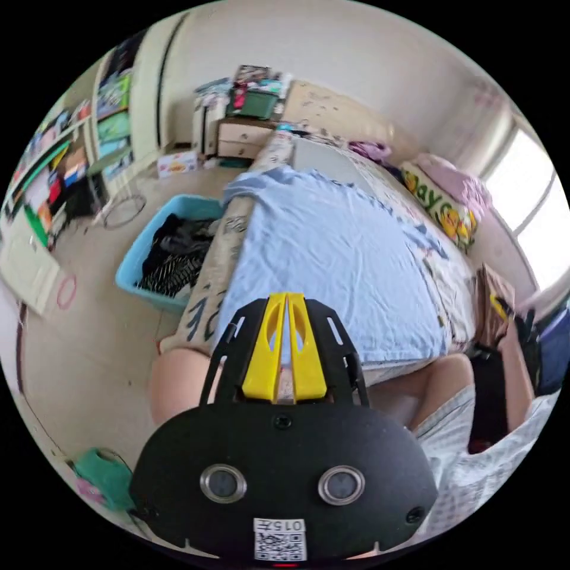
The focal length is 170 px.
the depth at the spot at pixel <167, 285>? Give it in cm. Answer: ~56.5cm
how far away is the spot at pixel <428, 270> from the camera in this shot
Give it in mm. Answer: ~538mm
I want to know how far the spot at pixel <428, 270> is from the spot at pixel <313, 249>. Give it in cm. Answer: ~54.7cm
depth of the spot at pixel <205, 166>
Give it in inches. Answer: ~52.2in
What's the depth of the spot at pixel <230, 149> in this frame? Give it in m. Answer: ~1.264m
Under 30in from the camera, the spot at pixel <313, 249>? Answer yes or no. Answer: yes
